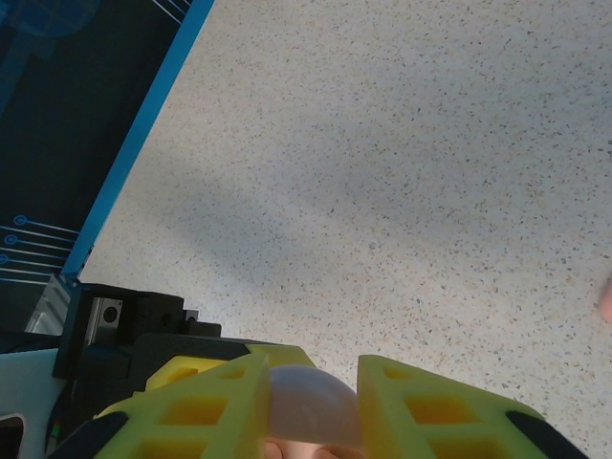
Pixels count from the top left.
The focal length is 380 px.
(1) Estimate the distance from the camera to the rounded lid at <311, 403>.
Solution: ~92 mm.
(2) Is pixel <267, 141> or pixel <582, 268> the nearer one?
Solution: Pixel <582, 268>.
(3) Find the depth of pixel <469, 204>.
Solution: ~351 mm.
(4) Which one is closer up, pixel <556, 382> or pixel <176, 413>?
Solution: Pixel <176, 413>.
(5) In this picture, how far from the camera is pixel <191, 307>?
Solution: ~497 mm.
